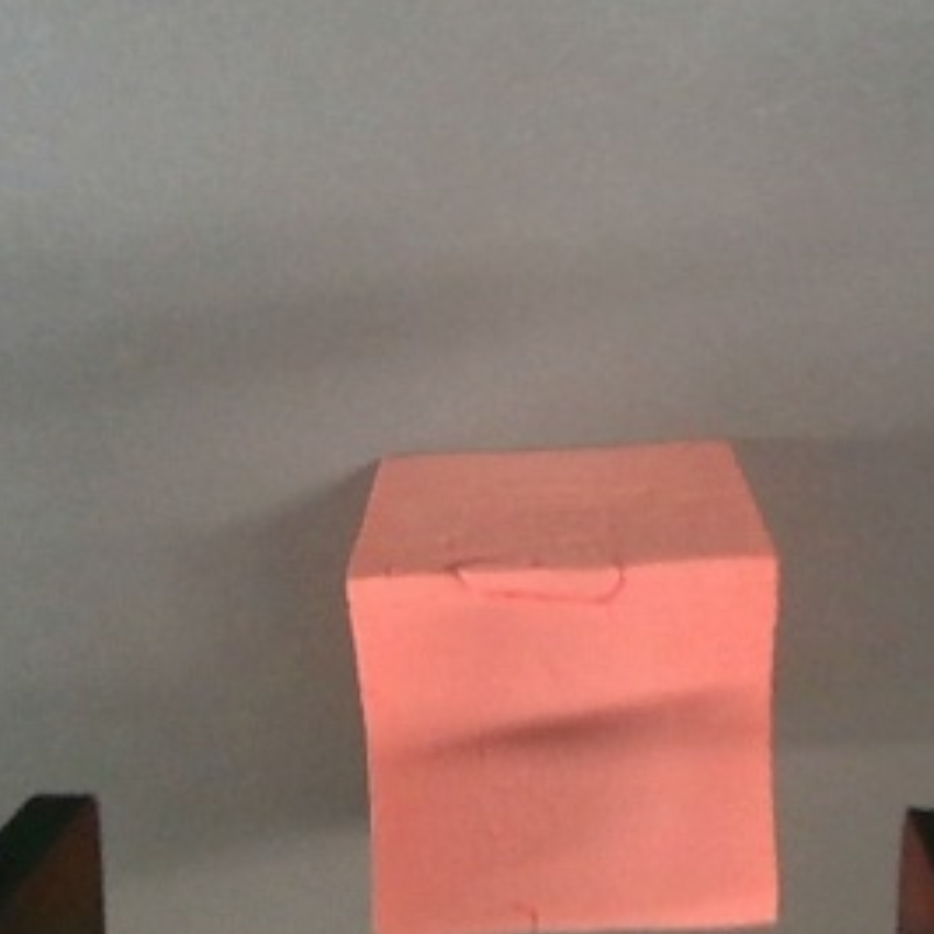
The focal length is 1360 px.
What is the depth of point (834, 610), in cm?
25.0
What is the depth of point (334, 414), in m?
0.240
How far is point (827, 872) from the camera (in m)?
0.265
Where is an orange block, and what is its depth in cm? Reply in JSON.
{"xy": [564, 610], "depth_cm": 18.3}
